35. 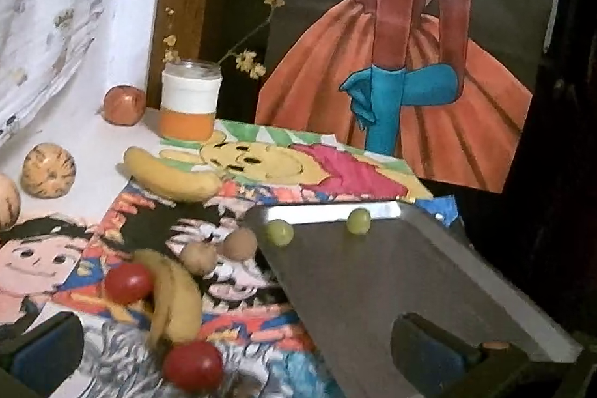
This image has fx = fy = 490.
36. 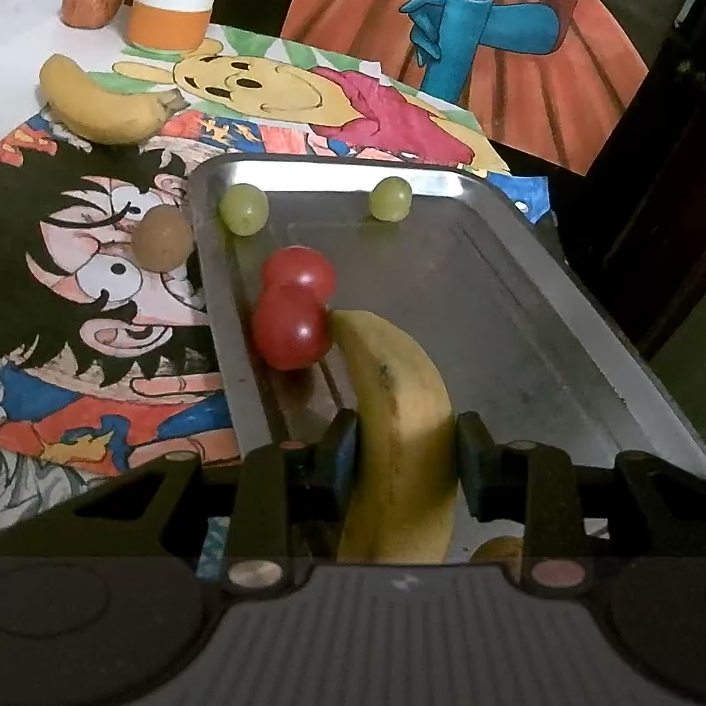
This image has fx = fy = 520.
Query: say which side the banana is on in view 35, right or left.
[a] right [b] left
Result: b
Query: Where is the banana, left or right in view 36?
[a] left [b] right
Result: a
